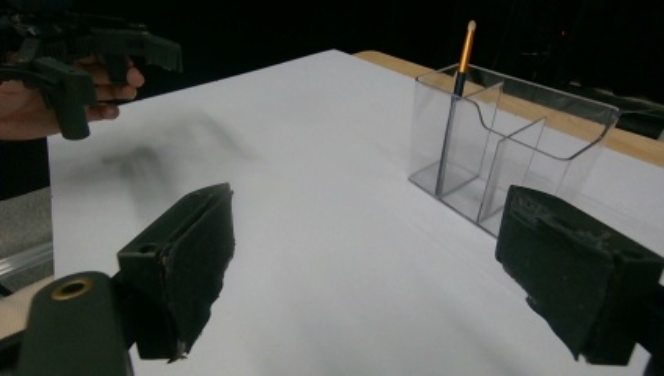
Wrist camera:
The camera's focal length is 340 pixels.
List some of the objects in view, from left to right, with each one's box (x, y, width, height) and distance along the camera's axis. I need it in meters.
clear acrylic organizer: [409, 64, 211, 173]; 0.258 m
makeup brush: [454, 20, 22, 77]; 0.286 m

